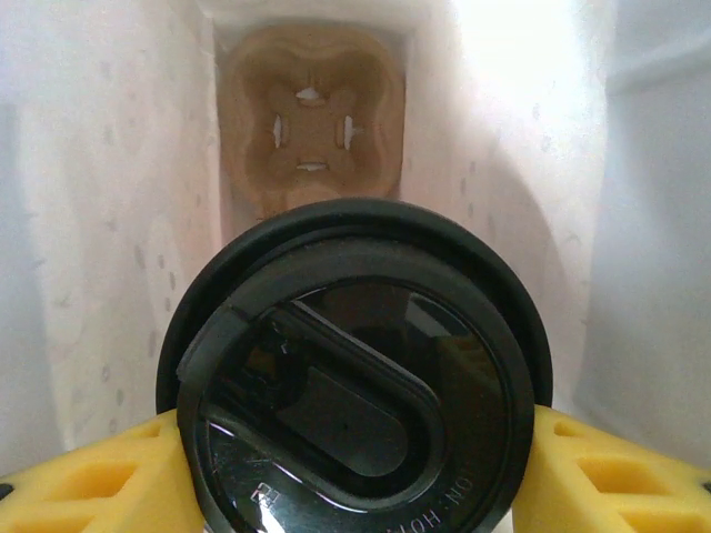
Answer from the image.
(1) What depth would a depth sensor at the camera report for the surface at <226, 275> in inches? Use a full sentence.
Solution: The estimated depth of the surface at <226, 275> from the camera is 3.7in.
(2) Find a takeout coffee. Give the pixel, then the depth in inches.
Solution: <356, 378>, 3.4in
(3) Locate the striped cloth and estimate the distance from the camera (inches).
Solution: I don't see any striped cloth in this image.
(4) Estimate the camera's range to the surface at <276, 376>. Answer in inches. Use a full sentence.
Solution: By my estimate, the surface at <276, 376> is 3.3in from the camera.
